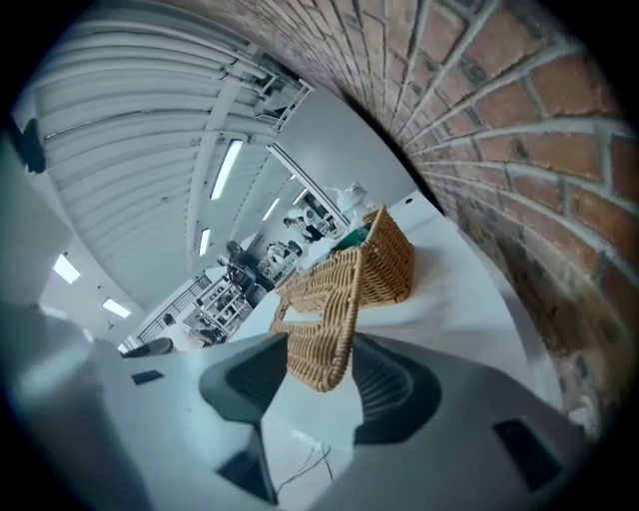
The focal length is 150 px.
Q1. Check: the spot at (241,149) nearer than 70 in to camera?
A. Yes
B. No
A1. B. No

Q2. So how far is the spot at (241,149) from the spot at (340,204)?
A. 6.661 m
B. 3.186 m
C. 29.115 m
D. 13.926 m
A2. B. 3.186 m

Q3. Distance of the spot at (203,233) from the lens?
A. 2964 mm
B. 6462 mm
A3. A. 2964 mm

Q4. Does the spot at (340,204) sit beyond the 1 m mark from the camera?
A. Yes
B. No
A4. B. No

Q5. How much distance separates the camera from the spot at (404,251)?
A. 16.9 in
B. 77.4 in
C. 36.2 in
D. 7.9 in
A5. D. 7.9 in

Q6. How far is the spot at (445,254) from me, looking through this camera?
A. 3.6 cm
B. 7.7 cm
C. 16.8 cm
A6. C. 16.8 cm

